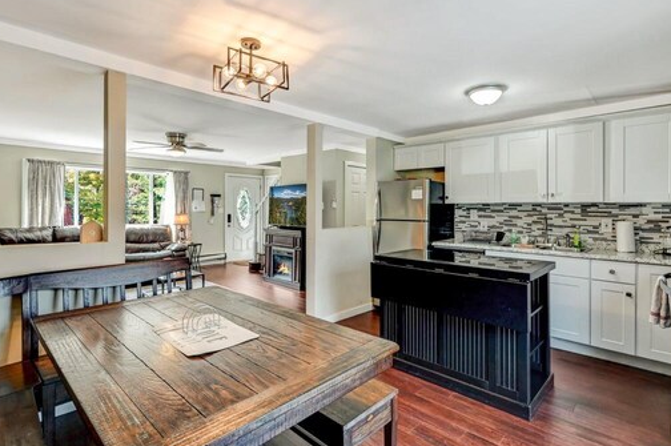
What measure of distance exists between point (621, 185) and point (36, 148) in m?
8.30

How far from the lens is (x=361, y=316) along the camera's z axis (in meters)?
4.61

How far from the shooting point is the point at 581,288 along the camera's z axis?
3307mm

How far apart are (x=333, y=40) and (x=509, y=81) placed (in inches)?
61.8

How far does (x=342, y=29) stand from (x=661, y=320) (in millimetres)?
2731

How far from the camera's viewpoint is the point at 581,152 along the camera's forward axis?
3.59 meters

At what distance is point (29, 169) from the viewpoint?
6.18 m

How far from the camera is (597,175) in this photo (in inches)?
138

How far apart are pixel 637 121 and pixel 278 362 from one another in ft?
12.4

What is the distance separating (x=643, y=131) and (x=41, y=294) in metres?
4.80

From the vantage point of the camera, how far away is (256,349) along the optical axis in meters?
1.49

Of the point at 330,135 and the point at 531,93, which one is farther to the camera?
the point at 330,135

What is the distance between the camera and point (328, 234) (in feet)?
13.9

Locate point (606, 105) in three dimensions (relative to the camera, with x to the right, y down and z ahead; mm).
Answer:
(2580, -1119, 3408)

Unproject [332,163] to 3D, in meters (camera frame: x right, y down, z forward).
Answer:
(-0.05, -1.04, 6.25)

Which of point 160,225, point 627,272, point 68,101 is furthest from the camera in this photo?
point 160,225

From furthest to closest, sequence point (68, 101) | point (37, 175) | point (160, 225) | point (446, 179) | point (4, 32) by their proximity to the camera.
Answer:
point (160, 225) → point (37, 175) → point (446, 179) → point (68, 101) → point (4, 32)

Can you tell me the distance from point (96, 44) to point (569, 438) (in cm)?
377

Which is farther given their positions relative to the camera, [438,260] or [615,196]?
[615,196]

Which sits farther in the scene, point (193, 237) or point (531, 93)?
point (193, 237)

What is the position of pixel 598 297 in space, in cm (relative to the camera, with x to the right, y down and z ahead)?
(231, 65, 322)

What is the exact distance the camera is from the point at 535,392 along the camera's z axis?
2.51 metres

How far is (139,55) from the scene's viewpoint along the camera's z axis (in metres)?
2.50
